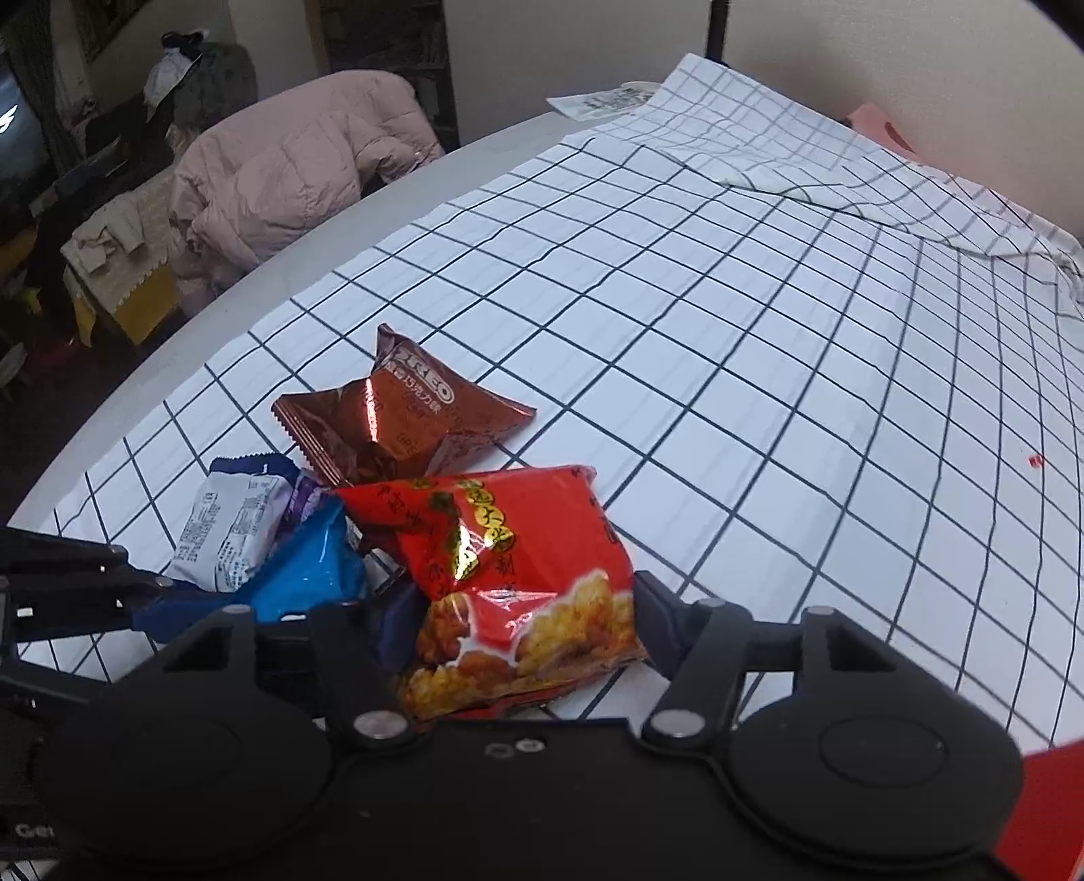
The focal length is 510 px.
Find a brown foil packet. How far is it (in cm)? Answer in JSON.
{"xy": [400, 420], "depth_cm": 19.1}
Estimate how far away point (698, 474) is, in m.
0.23
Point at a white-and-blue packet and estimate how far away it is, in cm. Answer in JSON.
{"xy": [231, 522], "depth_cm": 19.5}
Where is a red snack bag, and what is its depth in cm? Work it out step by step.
Location: (509, 562)
Opposite edges: (476, 474), (513, 697)
Size in the image = √((513 - 476)² + (697 - 474)²) = 226 px
Actual size ≈ 6.1 cm
Depth = focal length × actual size / size in the image = 510 × 6.1 / 226 = 13.8 cm
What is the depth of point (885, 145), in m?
0.48
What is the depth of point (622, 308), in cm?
29.4
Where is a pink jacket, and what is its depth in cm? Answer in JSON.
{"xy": [285, 162], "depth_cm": 68.4}
